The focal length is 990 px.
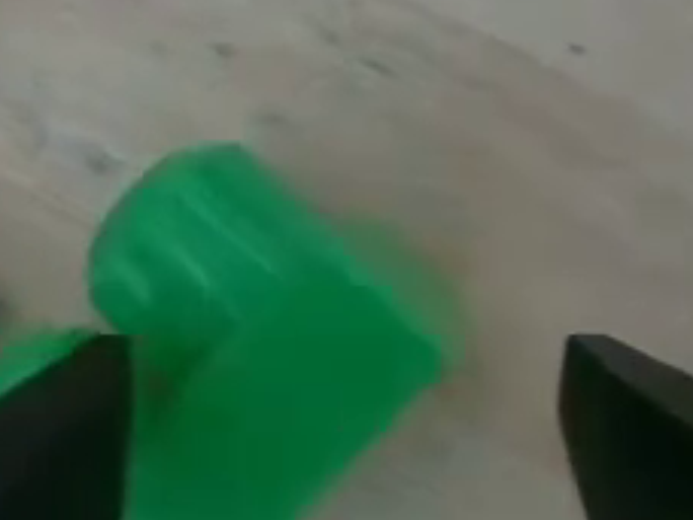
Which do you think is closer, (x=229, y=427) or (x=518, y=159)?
(x=229, y=427)

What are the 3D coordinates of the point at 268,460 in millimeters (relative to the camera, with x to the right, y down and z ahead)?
(-9, 21, 106)

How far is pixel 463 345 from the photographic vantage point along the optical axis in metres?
0.131

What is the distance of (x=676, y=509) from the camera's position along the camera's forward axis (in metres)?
0.085

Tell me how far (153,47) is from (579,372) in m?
0.070

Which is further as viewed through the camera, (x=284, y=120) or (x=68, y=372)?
(x=284, y=120)

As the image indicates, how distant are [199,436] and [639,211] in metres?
0.061

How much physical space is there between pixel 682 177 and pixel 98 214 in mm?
77

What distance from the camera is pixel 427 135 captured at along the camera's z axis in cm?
12.8

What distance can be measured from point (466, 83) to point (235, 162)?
0.106 ft

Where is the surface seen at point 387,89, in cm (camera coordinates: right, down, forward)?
(0.5, -2.2, 12.8)

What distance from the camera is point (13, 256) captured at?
0.454ft

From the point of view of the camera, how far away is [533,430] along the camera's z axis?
13.2 cm

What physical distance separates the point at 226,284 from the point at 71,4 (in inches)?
2.04

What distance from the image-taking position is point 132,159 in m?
0.134

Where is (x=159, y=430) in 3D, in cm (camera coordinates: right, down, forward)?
(-2.1, 1.9, 10.7)

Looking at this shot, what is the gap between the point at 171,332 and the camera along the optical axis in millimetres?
109

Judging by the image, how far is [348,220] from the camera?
13.1 centimetres

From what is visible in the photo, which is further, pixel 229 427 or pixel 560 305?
pixel 560 305

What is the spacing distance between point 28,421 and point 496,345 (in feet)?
0.225

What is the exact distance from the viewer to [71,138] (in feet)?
0.442
